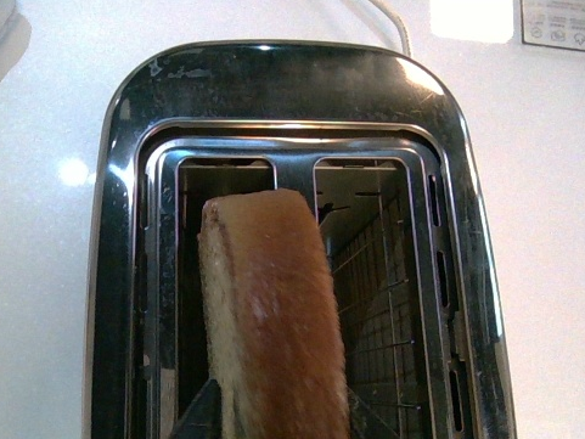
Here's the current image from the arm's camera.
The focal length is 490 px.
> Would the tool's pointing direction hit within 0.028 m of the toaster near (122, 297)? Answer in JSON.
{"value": false}
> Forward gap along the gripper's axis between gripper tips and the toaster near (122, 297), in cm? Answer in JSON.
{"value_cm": 7}
